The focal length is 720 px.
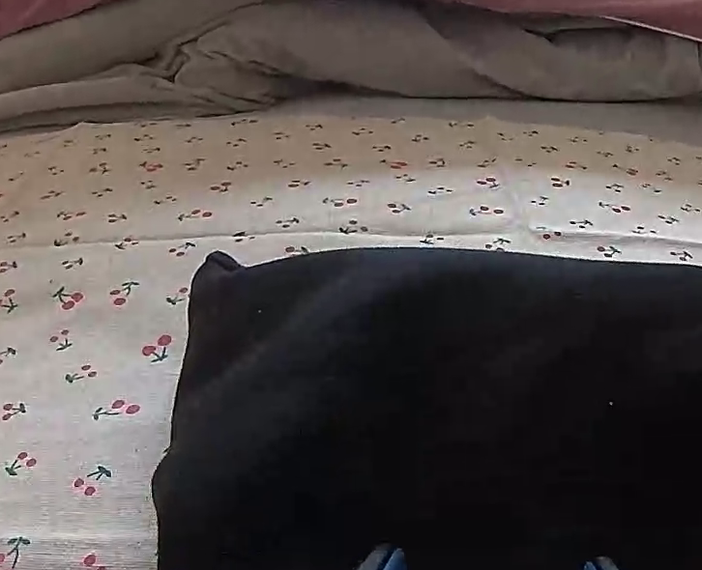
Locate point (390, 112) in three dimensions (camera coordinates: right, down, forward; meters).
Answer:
(0.026, -0.130, 0.532)

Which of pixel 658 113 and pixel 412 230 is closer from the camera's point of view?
pixel 412 230

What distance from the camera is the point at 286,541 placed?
0.484ft

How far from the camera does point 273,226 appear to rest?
37.0 cm

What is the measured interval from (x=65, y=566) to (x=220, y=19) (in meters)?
0.47

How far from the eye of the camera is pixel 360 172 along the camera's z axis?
438 mm

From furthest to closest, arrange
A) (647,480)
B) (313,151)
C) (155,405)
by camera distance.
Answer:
(313,151) > (155,405) > (647,480)

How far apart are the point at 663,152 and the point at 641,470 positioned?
0.40m

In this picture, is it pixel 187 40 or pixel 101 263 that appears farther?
pixel 187 40

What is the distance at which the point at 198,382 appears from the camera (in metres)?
0.19

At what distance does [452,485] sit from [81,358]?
0.628ft

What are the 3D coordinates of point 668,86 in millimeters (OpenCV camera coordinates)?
(267, -183, 572)

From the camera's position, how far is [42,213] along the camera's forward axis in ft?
1.30

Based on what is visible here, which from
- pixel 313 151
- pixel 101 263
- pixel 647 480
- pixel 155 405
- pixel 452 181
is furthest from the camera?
pixel 313 151

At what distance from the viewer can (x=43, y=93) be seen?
54.6 cm

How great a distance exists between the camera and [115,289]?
327mm

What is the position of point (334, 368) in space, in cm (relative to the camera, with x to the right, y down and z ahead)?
(-0.4, 2.0, 17.2)

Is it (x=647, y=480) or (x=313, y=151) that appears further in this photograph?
(x=313, y=151)

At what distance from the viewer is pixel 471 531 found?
5.74 inches

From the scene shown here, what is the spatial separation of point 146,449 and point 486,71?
419 mm

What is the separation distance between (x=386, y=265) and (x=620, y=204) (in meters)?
0.25

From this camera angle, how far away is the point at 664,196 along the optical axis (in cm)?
41.5

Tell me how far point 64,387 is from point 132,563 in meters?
0.10
